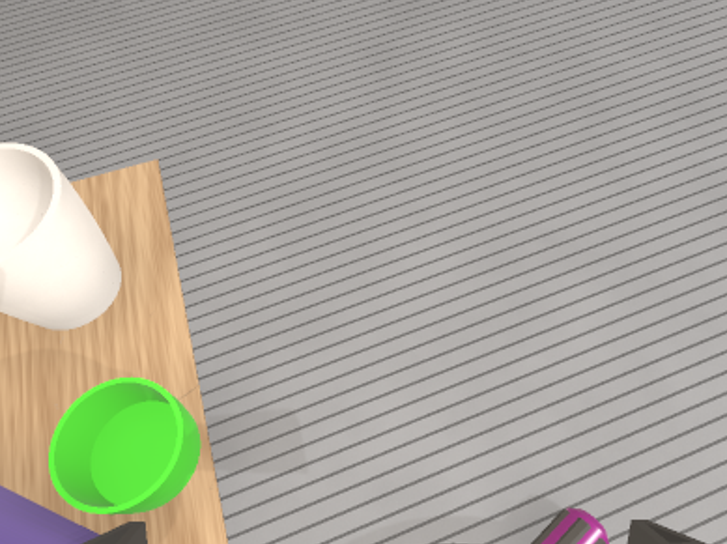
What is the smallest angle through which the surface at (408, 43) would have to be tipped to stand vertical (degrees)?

90°

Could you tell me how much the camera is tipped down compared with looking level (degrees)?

59°

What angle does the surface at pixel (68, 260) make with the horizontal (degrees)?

85°

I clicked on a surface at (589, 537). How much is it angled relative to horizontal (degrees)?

7°

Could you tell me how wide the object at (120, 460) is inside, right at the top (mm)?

53 millimeters

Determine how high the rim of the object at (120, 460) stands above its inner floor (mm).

26 millimeters

